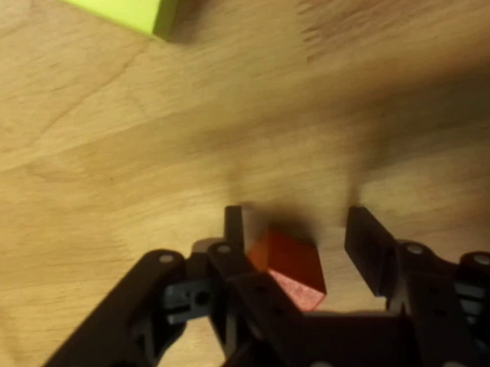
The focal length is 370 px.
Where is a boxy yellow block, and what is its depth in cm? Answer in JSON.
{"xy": [145, 16], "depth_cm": 11.8}
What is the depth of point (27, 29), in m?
0.153
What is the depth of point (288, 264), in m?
0.161
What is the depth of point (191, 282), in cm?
11.5
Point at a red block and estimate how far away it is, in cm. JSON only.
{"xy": [282, 256], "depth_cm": 16.5}
